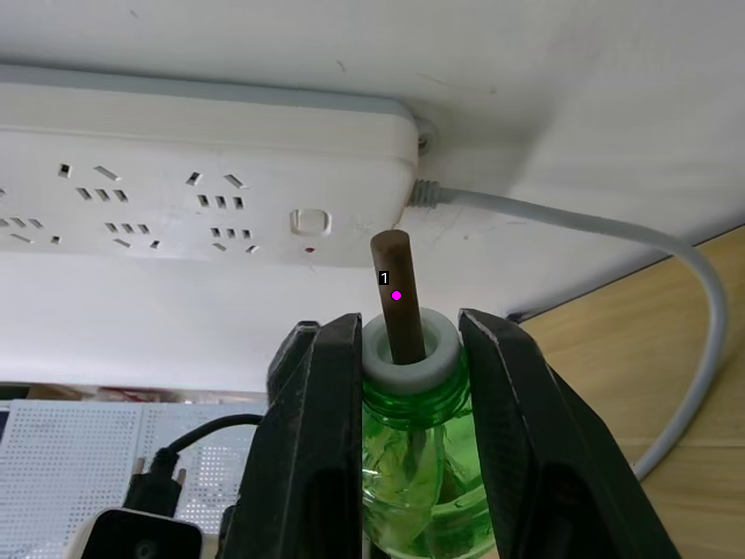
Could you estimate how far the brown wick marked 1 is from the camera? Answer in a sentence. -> I'd say 8.6 cm.
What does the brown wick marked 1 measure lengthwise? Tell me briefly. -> About 2.7 cm.
